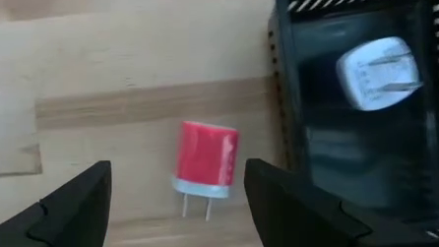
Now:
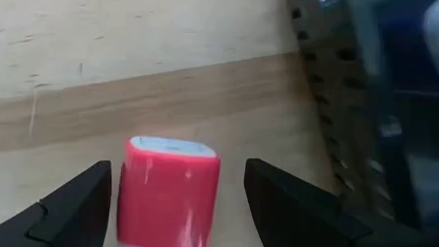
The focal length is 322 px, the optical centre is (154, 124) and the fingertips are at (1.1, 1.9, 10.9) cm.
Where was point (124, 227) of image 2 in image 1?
[180, 169]
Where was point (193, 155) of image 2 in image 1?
[224, 129]
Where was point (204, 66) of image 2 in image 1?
[223, 79]
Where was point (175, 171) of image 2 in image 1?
[214, 135]
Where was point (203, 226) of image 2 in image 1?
[229, 170]
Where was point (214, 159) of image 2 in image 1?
[235, 132]
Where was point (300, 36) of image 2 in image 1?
[274, 61]
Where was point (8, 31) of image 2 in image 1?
[111, 51]
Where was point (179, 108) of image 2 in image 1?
[210, 105]
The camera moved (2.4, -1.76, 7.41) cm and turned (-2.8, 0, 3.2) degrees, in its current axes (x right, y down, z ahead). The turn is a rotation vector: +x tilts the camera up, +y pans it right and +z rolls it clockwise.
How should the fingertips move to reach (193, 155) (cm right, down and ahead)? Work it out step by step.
Match in image 1: (224, 129)
Lens distortion: small
Corrected for the turn = (224, 129) rotated by (2.8, 0, -3.2) degrees = (224, 109)
Parallax in y = 109 - 155 = -46 px
Pixels from centre = 109 - 124 = -15 px
Depth = (focal length * move down - pixels from centre * move ahead) / parallax = (322 * (-1.76) - (-15) * 7.41) / (-46) = (-566.72 - (-111.15)) / (-46) = -455.57 / (-46) = 9.9 cm
Right of the camera = (x - centre x) * depth / focal length = (193 - 154) * 9.9 / 322 = 1.2 cm
Down from the camera = (y - centre y) * depth / focal length = (155 - 124) * 9.9 / 322 = 1.0 cm
Offset = (right, down, depth) - fingertips = (1.2, 1.0, 9.9) - (1.1, 1.9, 10.9) = (0.1, -0.9, -1.0) cm
Would the fingertips close on that exact spot? maybe
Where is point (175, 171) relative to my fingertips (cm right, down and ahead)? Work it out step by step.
Match in image 1: (214, 135)
Lens distortion: small
Corrected for the turn = (214, 135) rotated by (2.8, 0, -3.2) degrees = (214, 116)
Parallax in y = 116 - 171 = -55 px
Pixels from centre = 116 - 124 = -8 px
Depth = (focal length * move down - pixels from centre * move ahead) / parallax = (322 * (-1.76) - (-8) * 7.41) / (-55) = (-566.72 - (-59.28)) / (-55) = -507.44 / (-55) = 9.2 cm
Right of the camera = (x - centre x) * depth / focal length = (175 - 154) * 9.2 / 322 = 0.6 cm
Down from the camera = (y - centre y) * depth / focal length = (171 - 124) * 9.2 / 322 = 1.3 cm
Offset = (right, down, depth) - fingertips = (0.6, 1.3, 9.2) - (1.1, 1.9, 10.9) = (-0.5, -0.6, -1.7) cm
Would the fingertips close on that exact spot? maybe
